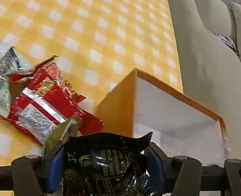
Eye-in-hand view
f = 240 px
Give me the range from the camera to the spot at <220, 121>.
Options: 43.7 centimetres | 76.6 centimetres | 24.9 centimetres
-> 43.7 centimetres
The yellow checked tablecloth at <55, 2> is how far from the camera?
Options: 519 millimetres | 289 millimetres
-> 519 millimetres
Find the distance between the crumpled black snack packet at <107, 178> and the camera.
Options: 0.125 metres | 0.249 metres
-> 0.125 metres
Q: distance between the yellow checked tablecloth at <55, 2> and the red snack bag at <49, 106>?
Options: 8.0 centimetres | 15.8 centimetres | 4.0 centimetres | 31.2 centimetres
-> 31.2 centimetres
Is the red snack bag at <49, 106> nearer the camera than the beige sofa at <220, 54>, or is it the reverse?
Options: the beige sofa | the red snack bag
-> the red snack bag
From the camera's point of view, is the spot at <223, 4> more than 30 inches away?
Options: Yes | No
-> Yes
